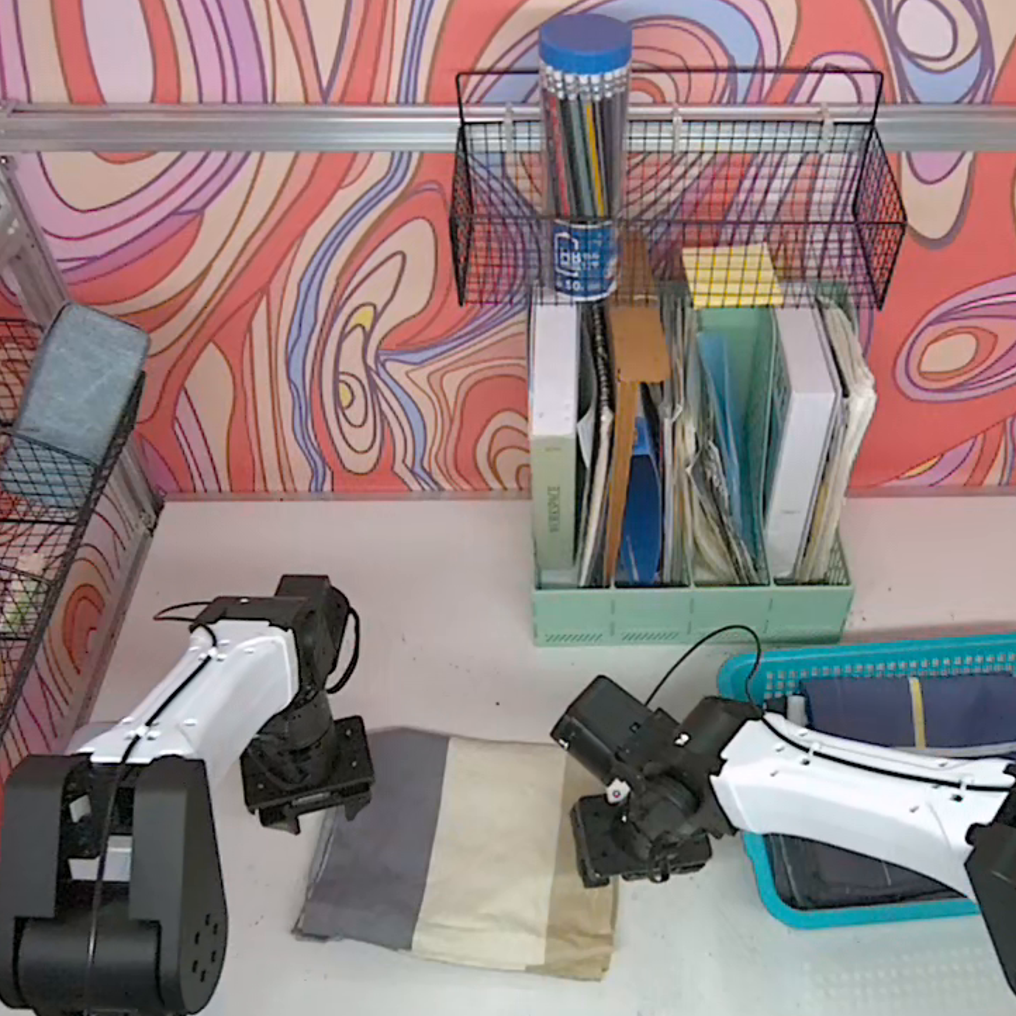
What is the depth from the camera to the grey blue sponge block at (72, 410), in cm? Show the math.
True size ≈ 16.0 cm
Edges: (37, 504), (107, 315)
Size in pixels = √((107 - 37)² + (504 - 315)²) = 202 px
Focal length ≈ 1030 px
Distance = focal length · true size / size in pixels = 1030 · 16.0 / 202 = 81.6 cm
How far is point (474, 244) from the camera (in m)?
0.919
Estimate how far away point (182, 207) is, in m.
0.982
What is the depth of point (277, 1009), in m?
0.893
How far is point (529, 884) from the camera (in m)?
0.905
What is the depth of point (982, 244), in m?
1.027
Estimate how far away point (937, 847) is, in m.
0.529
